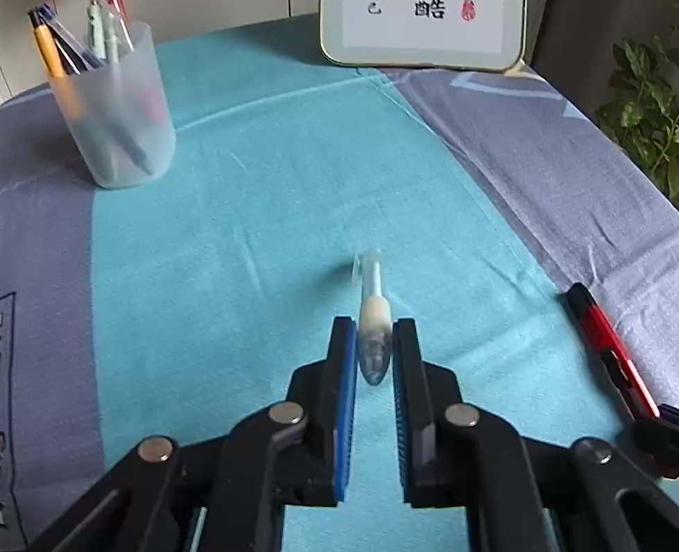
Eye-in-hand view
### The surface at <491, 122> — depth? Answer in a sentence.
The photo places the surface at <491, 122> at a depth of 30.6 centimetres.

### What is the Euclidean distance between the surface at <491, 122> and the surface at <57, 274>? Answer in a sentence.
distance from the surface at <491, 122> to the surface at <57, 274> is roughly 33.6 centimetres

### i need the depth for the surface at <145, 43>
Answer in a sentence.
Relative to the camera, the surface at <145, 43> sits at a depth of 21.7 centimetres.

